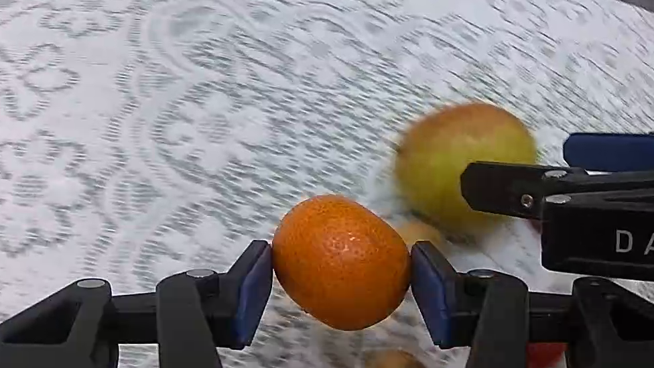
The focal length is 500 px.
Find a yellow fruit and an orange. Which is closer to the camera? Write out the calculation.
Yellow fruit: at (438, 147), depth ≈ 21.9 cm
Orange: at (342, 262), depth ≈ 13.2 cm
Depths: 13.2 < 21.9
Closer to the camera: orange
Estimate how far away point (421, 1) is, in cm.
37.6
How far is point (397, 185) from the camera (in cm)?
23.7
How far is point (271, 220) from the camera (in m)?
0.229
